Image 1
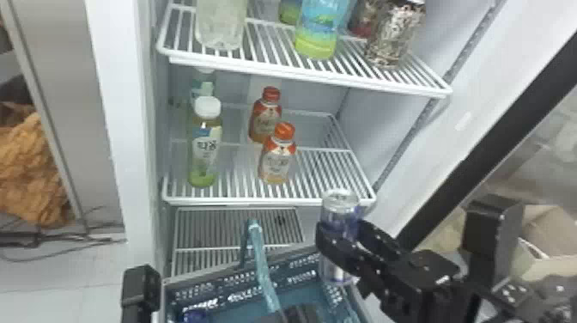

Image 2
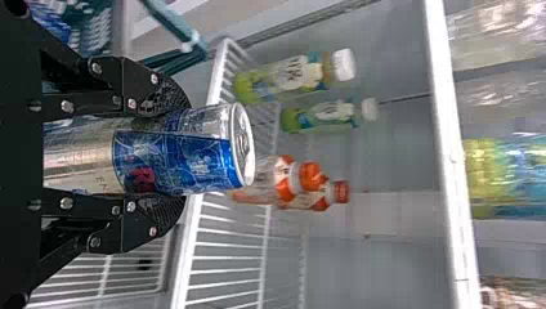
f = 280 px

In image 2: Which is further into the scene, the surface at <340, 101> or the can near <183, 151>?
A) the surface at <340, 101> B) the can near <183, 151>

A) the surface at <340, 101>

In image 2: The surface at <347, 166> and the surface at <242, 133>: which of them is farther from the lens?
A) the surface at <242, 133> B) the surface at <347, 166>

B) the surface at <347, 166>

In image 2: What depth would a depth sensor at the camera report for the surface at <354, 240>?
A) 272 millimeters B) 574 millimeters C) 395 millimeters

B) 574 millimeters

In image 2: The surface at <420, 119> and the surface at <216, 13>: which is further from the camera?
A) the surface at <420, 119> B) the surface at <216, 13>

A) the surface at <420, 119>

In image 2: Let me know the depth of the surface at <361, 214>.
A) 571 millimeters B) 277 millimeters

A) 571 millimeters

